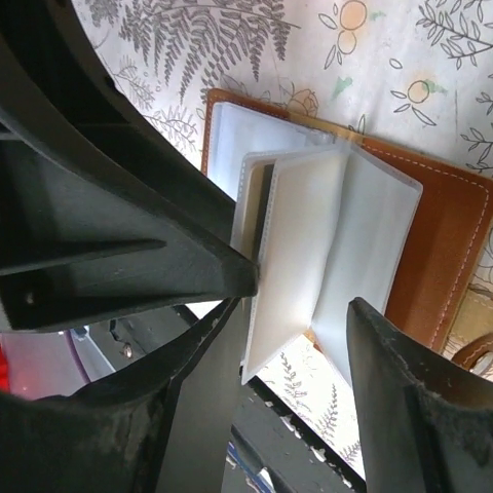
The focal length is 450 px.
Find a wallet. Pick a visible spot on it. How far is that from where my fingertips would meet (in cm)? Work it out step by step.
Where the fingertips would meet: at (293, 306), depth ~ 14.9 cm
Wallet: at (268, 138), depth ~ 21.1 cm
Ahead = object depth - fingertip depth = 21.1 - 14.9 = 6.2 cm
Right of the fingertips ~ -1.2 cm
Down from the fingertips ~ -7.2 cm
Straight-line distance = sqrt(ahead**2 + right**2 + down**2) = sqrt(6.2**2 + (-1.2)**2 + (-7.2)**2) = 9.6 cm
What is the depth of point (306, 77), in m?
0.20
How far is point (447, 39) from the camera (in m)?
0.15
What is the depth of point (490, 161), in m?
0.15
